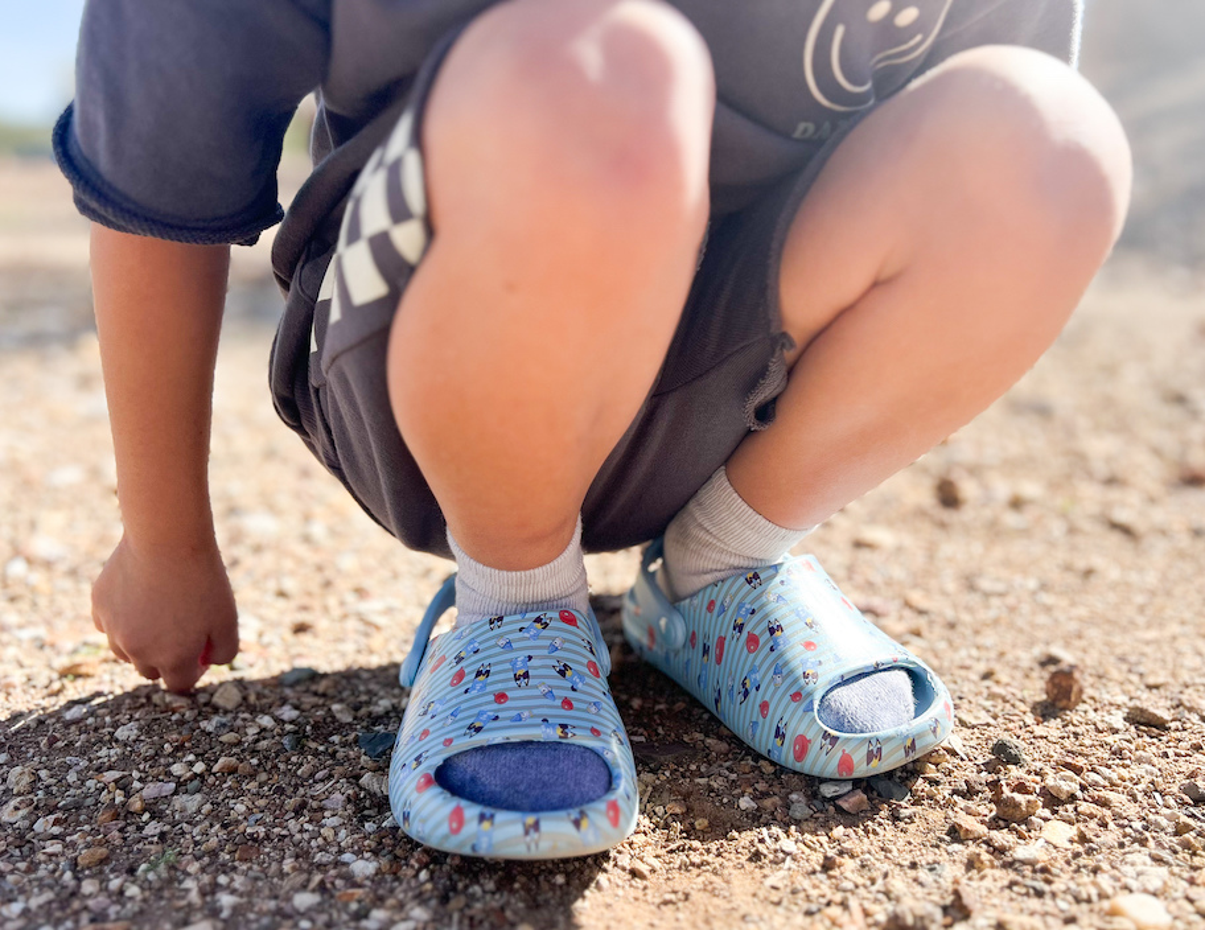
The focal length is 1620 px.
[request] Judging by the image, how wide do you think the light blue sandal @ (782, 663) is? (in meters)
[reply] The light blue sandal @ (782, 663): about 0.07 m.
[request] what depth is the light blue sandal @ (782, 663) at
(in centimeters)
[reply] Roughly 63 cm from the viewpoint.
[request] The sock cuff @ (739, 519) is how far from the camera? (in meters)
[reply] Roughly 0.66 m.
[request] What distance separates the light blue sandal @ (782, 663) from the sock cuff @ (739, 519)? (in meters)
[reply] The distance is about 0.06 m.
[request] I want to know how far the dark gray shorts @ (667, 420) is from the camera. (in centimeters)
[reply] 64 cm or so.
